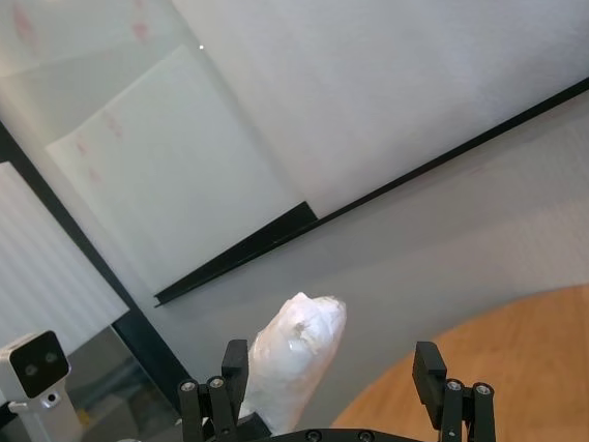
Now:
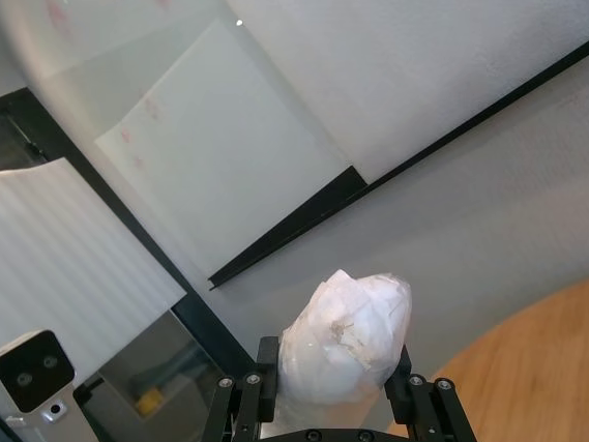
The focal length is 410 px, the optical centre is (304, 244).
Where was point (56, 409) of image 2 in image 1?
[52, 398]
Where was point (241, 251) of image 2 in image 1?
[192, 270]
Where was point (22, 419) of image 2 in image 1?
[25, 404]
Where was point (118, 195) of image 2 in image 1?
[65, 205]
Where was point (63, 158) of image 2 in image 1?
[7, 163]
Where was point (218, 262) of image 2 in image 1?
[167, 280]
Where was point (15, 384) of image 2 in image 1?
[24, 374]
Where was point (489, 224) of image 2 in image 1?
[417, 261]
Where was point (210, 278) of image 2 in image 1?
[157, 296]
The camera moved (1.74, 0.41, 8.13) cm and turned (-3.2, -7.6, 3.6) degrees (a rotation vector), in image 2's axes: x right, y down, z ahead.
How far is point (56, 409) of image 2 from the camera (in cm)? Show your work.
Same point in image 1: (52, 398)
Lens distortion: small
Without the rotation = (52, 398) rotated by (3.2, 7.6, -3.6) degrees = (134, 376)
Shift in x = 134 − 56 = 78 px
Pixels from centre = 134 − 304 = -170 px
Depth = (focal length × move right − pixels from centre × move ahead) / shift = (410 × 1.74 − (-170) × 8.13) / 78 = (713.4 − (-1382.1)) / 78 = 2095.5 / 78 = 26.9 cm
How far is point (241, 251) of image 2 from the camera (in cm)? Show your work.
Same point in image 1: (192, 270)
Lens distortion: small
Without the rotation = (192, 270) rotated by (3.2, 7.6, -3.6) degrees = (250, 252)
Shift in x = 250 − 241 = 9 px, too small to triangulate
Depth by eye ≈ 139.1 cm
